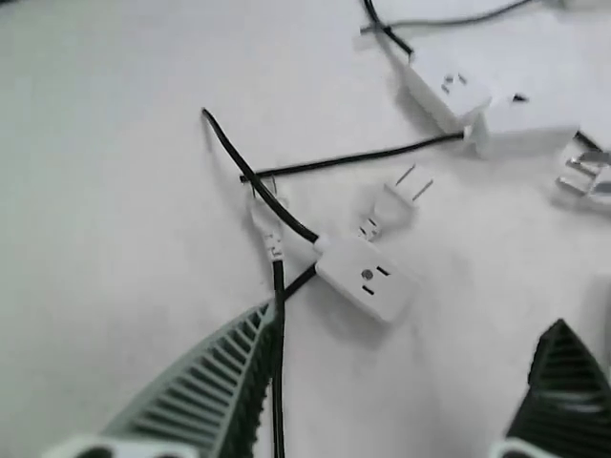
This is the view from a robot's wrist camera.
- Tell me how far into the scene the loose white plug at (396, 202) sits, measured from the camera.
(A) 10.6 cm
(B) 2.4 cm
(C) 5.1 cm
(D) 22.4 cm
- (D)
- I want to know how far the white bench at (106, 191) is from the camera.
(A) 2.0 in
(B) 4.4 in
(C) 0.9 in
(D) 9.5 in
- (D)
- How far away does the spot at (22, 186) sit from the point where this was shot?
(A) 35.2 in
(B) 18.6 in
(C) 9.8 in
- (C)
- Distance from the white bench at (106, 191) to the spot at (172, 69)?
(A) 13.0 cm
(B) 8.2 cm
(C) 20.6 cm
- (B)
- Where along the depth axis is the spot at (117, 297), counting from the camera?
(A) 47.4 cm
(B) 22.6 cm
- (B)
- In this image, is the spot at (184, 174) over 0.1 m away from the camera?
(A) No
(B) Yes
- (B)
